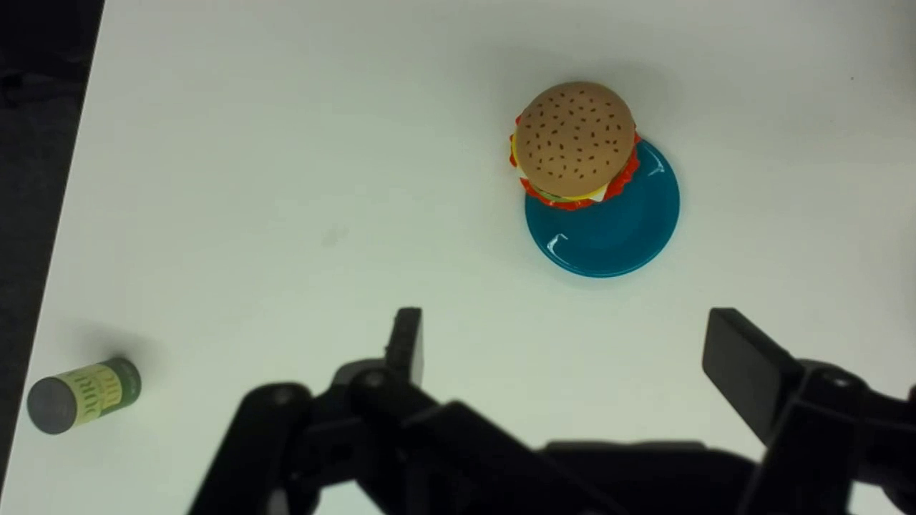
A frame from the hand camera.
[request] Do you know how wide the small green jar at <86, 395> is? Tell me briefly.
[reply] I'd estimate 0.042 m.
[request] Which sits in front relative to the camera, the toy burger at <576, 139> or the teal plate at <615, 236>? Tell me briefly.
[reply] It's the toy burger.
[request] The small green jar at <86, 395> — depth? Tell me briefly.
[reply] I'd say 0.400 m.
